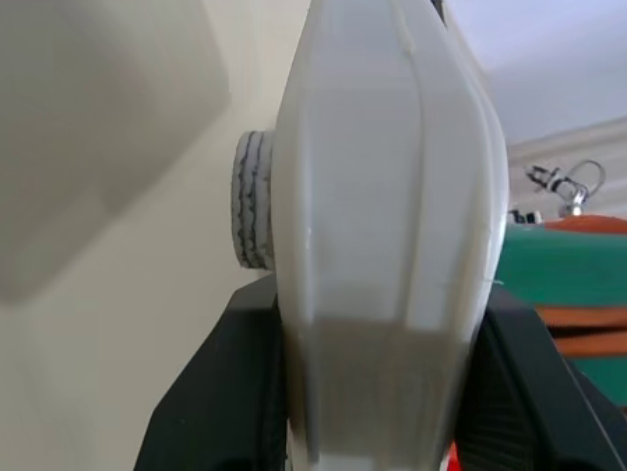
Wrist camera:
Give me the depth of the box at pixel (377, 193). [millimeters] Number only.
65

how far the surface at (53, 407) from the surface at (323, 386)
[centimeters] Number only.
9

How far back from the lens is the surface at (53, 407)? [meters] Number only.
0.13

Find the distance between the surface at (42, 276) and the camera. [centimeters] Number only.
13

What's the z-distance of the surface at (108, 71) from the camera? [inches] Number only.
6

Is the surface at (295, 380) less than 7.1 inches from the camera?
yep

